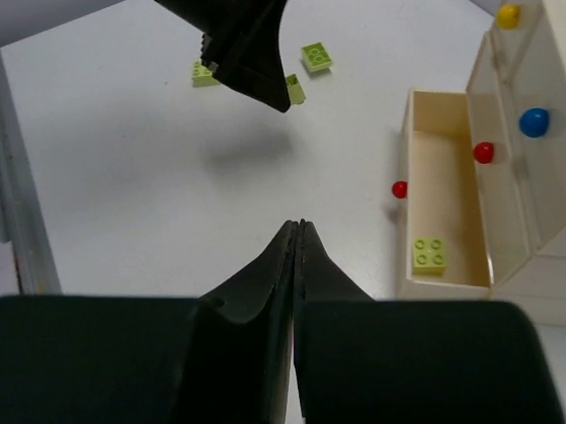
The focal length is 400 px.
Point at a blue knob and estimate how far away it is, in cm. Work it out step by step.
Location: (535, 119)
Endpoints: (534, 108), (534, 137)
Apparent span = 137 - 108 = 29 px
Physical span: about 1.8 cm
Depth = focal length * physical span / apparent span = 400 * 1.8 / 29 = 24.8 cm
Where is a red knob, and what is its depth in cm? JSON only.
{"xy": [483, 151], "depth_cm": 33.7}
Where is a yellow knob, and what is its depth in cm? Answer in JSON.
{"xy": [508, 16], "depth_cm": 30.8}
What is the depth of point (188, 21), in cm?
34.9
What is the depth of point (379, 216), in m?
0.449
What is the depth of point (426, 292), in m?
0.351
